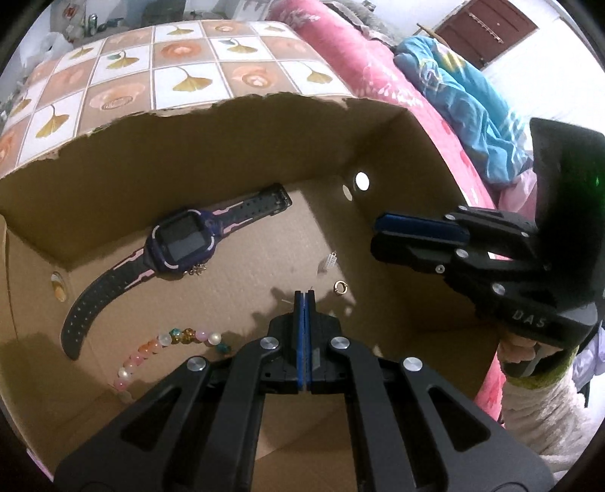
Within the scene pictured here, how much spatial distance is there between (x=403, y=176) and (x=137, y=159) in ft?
0.684

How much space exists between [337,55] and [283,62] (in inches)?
6.99

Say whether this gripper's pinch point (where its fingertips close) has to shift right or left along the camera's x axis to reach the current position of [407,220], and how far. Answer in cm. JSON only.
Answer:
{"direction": "right", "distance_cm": 6.1}

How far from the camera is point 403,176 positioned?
199 millimetres

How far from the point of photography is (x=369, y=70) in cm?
36.1

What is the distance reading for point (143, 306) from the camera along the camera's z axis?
5.23 inches

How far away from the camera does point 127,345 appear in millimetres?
117

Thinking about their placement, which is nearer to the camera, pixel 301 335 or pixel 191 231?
pixel 301 335

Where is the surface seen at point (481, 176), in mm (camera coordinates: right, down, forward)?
(478, -175, 477)

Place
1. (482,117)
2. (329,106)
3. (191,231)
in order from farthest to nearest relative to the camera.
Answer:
(482,117) → (191,231) → (329,106)

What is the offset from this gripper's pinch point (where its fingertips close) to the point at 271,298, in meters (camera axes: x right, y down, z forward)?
(-0.025, 0.010, 0.048)

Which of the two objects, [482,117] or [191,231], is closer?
[191,231]

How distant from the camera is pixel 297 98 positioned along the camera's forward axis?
0.109m

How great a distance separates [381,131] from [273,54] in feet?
0.857

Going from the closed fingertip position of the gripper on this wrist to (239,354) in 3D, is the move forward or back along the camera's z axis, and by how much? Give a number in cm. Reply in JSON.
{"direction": "back", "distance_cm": 5.8}

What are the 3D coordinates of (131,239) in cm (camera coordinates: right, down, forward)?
(-12.9, -0.1, 13.9)

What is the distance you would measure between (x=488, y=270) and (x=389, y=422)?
79 mm

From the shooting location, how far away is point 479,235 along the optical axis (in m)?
0.124

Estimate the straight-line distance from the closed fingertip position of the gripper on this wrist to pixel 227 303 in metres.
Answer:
0.066

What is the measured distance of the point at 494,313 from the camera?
0.072m

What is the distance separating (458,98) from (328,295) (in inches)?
24.27

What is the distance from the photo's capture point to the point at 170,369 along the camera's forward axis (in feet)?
0.416

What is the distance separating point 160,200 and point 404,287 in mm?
240

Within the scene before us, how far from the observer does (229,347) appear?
0.497ft

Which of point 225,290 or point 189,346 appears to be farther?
point 225,290

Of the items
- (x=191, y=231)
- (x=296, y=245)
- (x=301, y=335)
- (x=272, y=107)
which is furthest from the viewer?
(x=296, y=245)

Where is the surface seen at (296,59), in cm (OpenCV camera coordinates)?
(-1.3, -30.6, 30.3)
